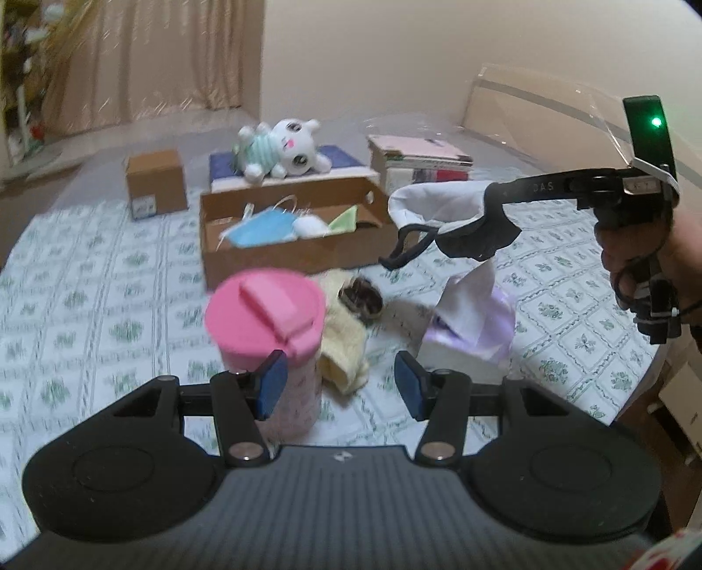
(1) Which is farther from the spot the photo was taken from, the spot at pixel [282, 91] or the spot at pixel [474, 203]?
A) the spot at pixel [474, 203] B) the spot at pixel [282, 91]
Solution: B) the spot at pixel [282, 91]
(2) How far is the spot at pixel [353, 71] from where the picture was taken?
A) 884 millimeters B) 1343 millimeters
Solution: B) 1343 millimeters
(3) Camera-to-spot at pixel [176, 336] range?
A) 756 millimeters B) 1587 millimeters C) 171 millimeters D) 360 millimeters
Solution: D) 360 millimeters
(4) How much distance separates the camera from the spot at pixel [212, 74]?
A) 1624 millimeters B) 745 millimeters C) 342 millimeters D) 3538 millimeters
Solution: A) 1624 millimeters
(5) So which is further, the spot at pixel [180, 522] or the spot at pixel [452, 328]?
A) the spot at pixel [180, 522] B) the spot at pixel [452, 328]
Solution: B) the spot at pixel [452, 328]
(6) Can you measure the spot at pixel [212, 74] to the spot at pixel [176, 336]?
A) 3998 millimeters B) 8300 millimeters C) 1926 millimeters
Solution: C) 1926 millimeters
